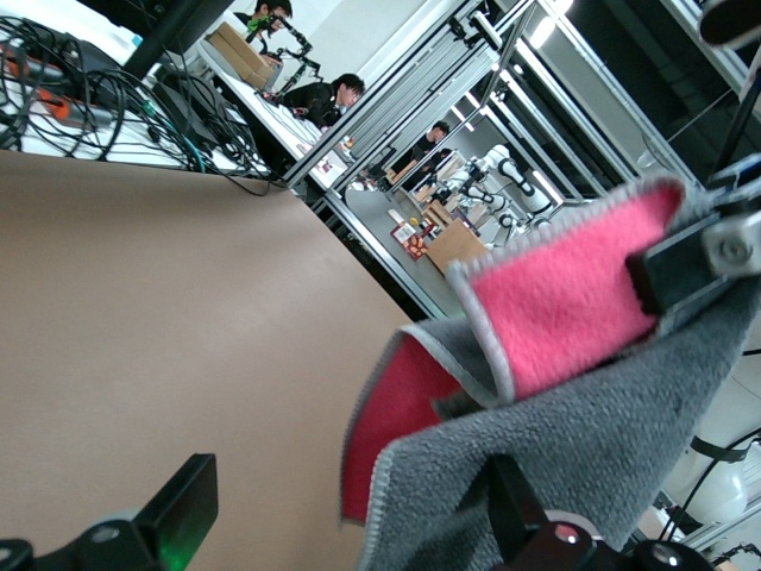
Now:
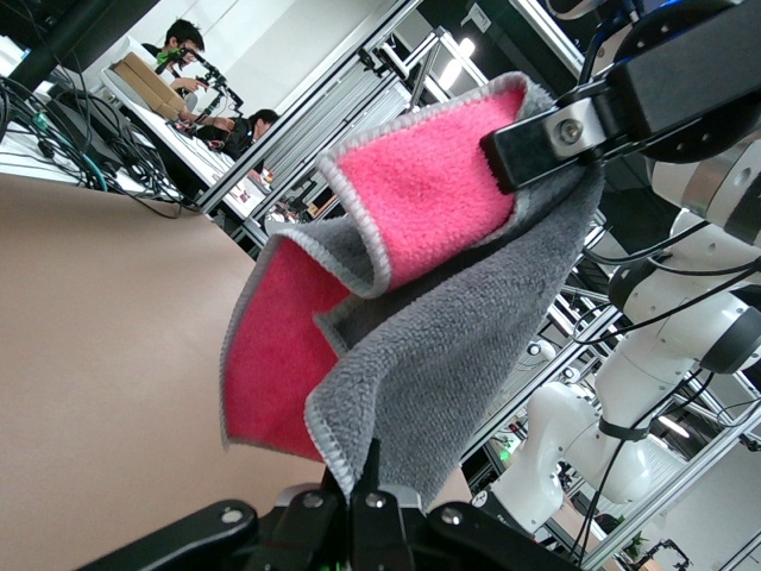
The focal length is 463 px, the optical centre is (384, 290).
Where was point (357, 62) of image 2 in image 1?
[447, 32]
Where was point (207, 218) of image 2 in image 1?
[292, 193]
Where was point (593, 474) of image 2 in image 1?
[679, 489]
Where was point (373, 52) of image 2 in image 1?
[466, 21]
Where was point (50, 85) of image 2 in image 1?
[156, 66]
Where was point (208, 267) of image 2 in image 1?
[294, 245]
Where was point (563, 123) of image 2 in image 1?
[726, 240]
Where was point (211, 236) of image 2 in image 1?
[295, 212]
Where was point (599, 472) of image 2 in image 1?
[686, 488]
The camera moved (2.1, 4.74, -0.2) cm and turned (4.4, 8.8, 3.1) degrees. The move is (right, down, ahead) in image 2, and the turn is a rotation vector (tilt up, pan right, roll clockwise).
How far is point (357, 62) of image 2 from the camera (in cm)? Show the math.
Same point in image 1: (447, 32)
Lens distortion: small
Without the rotation = (447, 32) rotated by (-4.4, -8.8, -3.1) degrees = (362, 77)
Shift in y = 77 − 62 = 15 px
Pixels from centre = 77 − 290 = -213 px
Depth = (focal length × move down − pixels from centre × move ahead) / shift = (463 × 4.74 − (-213) × (-0.2)) / 15 = (2194.62 − 42.6) / 15 = 2152.02 / 15 = 143.5 cm
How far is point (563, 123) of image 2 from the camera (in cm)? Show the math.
Same point in image 1: (726, 240)
Lens distortion: small
Without the rotation = (726, 240) rotated by (-4.4, -8.8, -3.1) degrees = (623, 264)
Shift in y = 264 − 123 = 141 px
Pixels from centre = 264 − 290 = -26 px
Depth = (focal length × move down − pixels from centre × move ahead) / shift = (463 × 4.74 − (-26) × (-0.2)) / 141 = (2194.62 − 5.2) / 141 = 2189.42 / 141 = 15.5 cm
